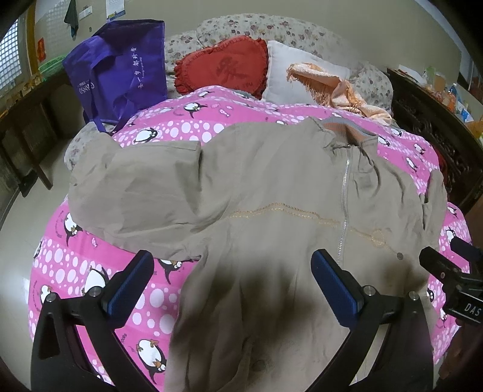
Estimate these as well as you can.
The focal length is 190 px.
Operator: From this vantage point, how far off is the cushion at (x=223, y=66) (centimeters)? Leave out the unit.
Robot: 61.8
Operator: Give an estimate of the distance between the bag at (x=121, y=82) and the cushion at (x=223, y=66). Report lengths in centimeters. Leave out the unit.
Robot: 41.8
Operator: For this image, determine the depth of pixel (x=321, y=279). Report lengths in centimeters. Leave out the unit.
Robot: 9.1
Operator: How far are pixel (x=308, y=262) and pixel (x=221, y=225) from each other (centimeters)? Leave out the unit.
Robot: 11.1
